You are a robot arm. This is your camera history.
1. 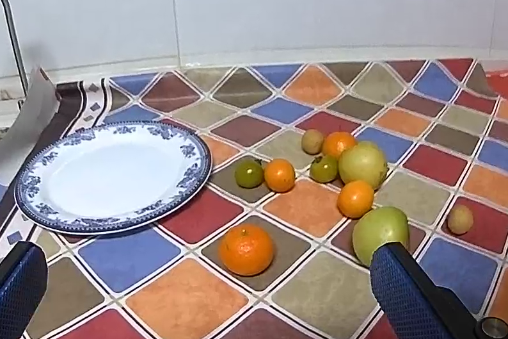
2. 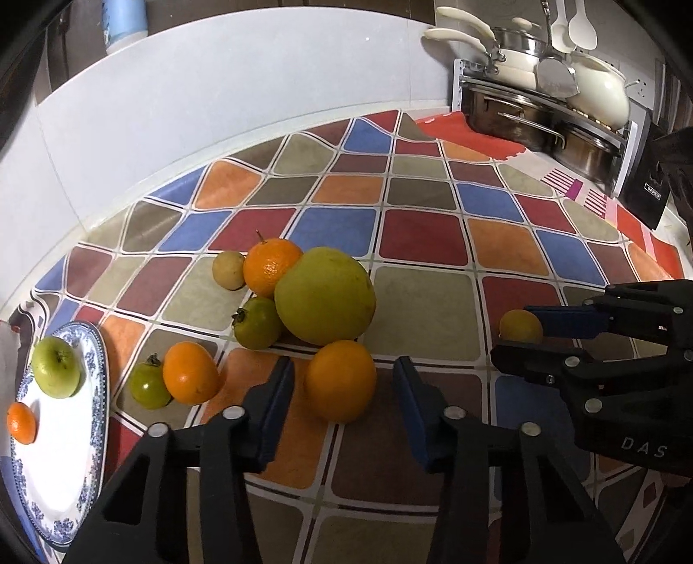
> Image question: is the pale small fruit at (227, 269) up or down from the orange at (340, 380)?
up
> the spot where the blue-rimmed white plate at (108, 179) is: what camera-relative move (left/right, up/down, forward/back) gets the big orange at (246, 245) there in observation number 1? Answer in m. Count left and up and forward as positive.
[+0.139, +0.033, +0.138]
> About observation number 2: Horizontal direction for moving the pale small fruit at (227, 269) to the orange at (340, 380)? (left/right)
right
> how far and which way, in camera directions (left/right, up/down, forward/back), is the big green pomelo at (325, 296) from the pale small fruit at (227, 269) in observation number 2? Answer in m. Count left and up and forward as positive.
[-0.070, -0.018, -0.051]
